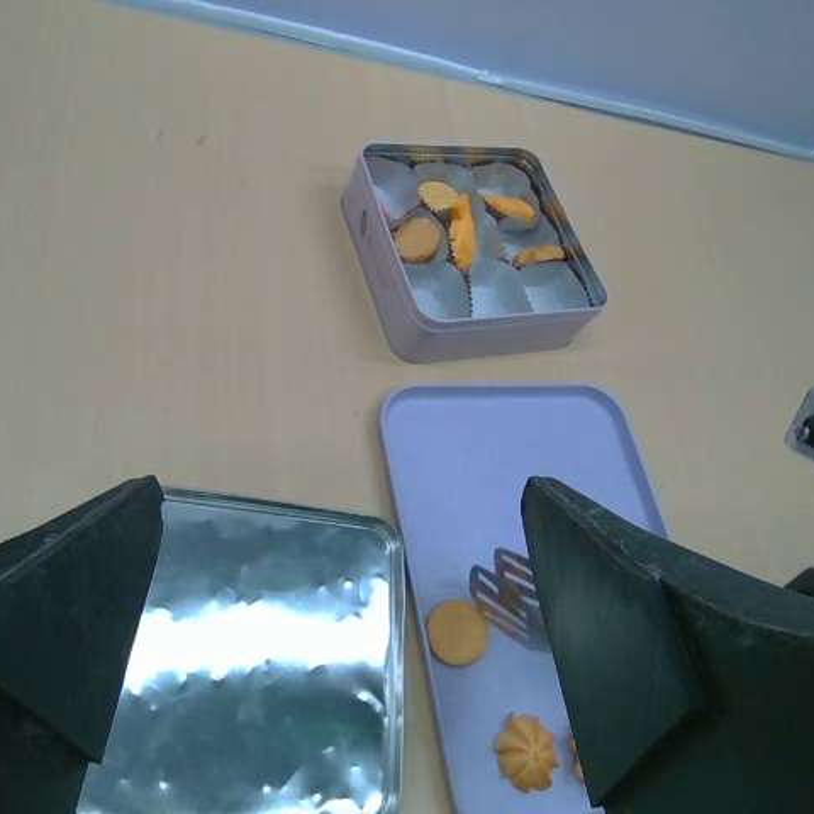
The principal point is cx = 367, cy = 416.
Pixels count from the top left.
Assuming camera axes x right, y down, z forward, what's the position vector of the orange cookie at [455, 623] with respect to the gripper fingertips, in metres?
Answer: 0.063, 0.119, 0.284
